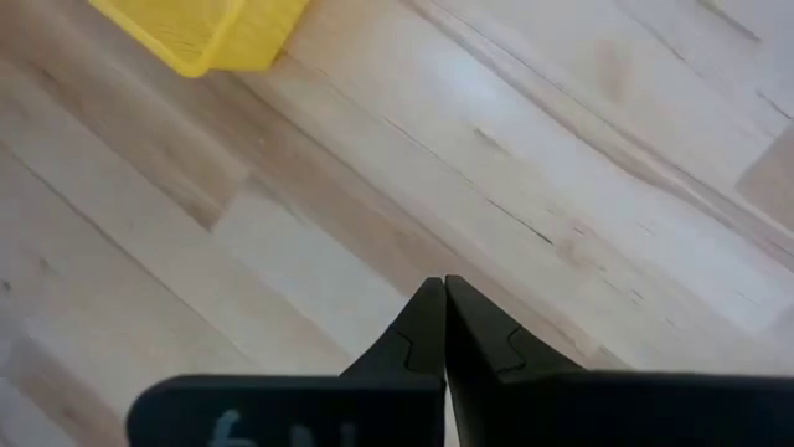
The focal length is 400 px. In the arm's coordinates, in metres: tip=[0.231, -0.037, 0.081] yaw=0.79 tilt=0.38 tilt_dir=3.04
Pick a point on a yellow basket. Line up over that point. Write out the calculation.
Yellow basket: at (225, 35)
Going straight down, the gripper lands at: (470, 253)
Offset right in the picture ~ -0.087 m
Offset up in the picture ~ 0.087 m
Picture right, in the arm's axes = (cos(yaw), sin(yaw)) = (cos(0.79), sin(0.79)) = (0.704, 0.710)
Picture up, in the arm's axes = (-sin(yaw), cos(yaw)) = (-0.710, 0.704)
Move = offset right * picture right + offset up * picture up = -0.087 * (0.704, 0.710) + 0.087 * (-0.710, 0.704) = (-0.123, -0.001) m
Goal = tip + move = (0.231, -0.037) + (-0.123, -0.001) = (0.108, -0.038) m
Length of the move = sqrt((-0.123)**2 + (-0.001)**2) = 0.123 m
Lined up already (within 0.02 m)? 0.123 >= 0.02, so no
